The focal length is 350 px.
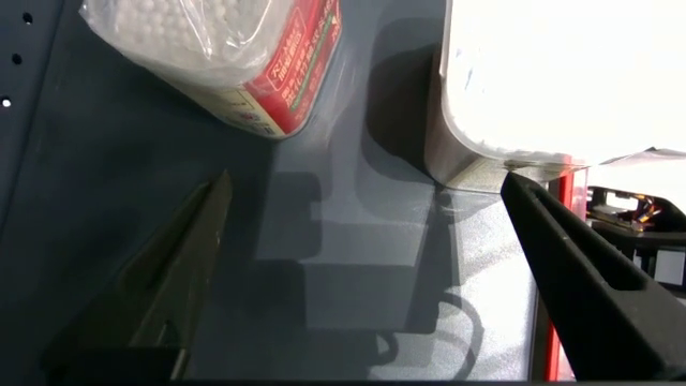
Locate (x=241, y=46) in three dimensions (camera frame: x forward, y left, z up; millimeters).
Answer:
(103, 30, 45)

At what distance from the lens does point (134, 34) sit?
0.106m

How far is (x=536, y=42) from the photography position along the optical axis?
94mm

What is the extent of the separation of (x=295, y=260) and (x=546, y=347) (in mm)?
125

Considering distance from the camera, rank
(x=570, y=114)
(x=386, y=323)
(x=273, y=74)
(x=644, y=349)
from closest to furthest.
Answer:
1. (x=644, y=349)
2. (x=570, y=114)
3. (x=273, y=74)
4. (x=386, y=323)

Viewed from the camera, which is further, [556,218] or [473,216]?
[473,216]

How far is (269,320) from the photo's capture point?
0.579 ft

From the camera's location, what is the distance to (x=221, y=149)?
191 mm

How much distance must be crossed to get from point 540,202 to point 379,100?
0.098 m

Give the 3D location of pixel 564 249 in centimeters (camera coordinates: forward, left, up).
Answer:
(9.1, -5.8, -1.3)

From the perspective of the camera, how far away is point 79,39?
0.697 feet

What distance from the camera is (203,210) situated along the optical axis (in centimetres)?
9.7

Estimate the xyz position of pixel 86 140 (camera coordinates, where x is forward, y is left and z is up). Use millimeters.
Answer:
(201, 148, 33)

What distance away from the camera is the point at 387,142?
17.9cm

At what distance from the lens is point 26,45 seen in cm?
19.8

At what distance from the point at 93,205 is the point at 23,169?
51mm

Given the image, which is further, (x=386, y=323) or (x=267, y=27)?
(x=386, y=323)

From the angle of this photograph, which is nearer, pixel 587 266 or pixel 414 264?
pixel 587 266

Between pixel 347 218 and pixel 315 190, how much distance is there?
0.072 feet

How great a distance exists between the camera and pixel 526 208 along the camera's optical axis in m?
0.109

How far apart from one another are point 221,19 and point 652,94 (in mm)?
123

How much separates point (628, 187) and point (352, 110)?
884 millimetres

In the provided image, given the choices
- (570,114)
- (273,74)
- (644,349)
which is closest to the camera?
(644,349)
